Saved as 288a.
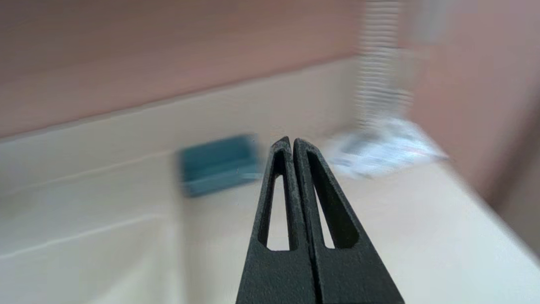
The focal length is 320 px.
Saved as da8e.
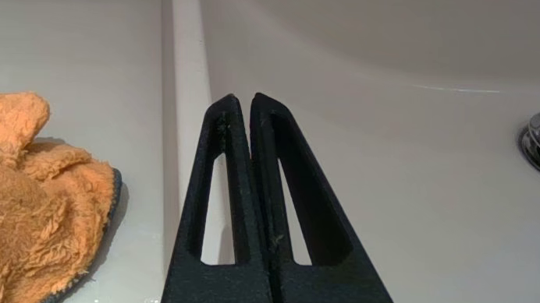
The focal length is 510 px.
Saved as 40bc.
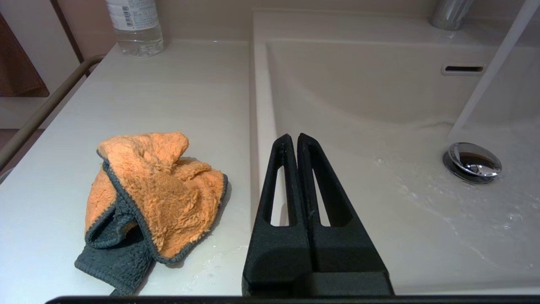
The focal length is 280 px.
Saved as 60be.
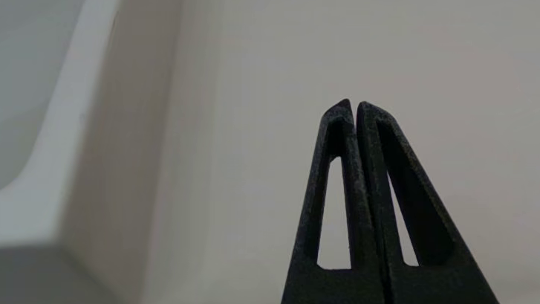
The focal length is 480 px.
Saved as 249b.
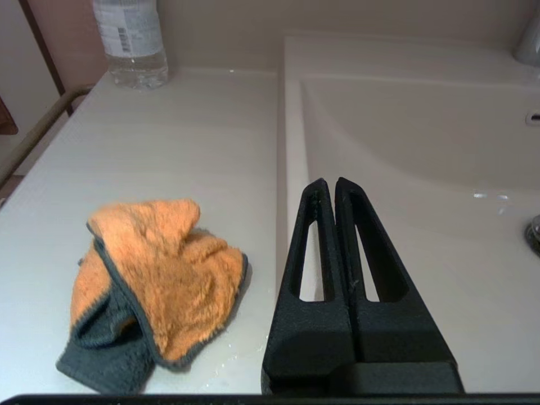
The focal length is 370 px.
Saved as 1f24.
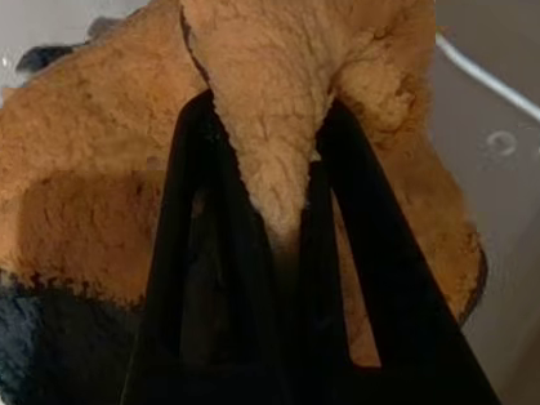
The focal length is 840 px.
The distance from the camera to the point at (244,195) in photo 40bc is 24.6 cm.
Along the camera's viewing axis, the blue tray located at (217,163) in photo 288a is 51.3 cm out.
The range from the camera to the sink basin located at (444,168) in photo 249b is 38.6 cm.
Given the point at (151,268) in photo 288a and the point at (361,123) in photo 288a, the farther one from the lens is the point at (361,123) in photo 288a.
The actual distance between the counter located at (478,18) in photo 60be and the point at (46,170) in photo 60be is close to 23.5 cm.
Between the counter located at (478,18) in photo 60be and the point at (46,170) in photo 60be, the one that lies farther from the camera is the counter located at (478,18) in photo 60be.
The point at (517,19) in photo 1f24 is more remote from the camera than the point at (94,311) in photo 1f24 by 8.6 cm.
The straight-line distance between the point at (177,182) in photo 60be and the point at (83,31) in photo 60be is 8.0 cm.
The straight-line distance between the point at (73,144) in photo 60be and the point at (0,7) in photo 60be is 26.0 cm.
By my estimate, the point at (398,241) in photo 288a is 40.5 cm from the camera.
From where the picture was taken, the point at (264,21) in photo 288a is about 42.0 cm away.
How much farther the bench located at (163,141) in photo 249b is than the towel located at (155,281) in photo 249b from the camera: 19.5 cm.
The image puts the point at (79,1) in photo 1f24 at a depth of 20.1 cm.
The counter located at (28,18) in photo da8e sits 34.3 cm from the camera.
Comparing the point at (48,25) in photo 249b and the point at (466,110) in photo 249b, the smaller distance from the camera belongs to the point at (466,110) in photo 249b.
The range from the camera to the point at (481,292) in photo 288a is 34.6 cm.
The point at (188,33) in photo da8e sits 21.7 cm from the camera.
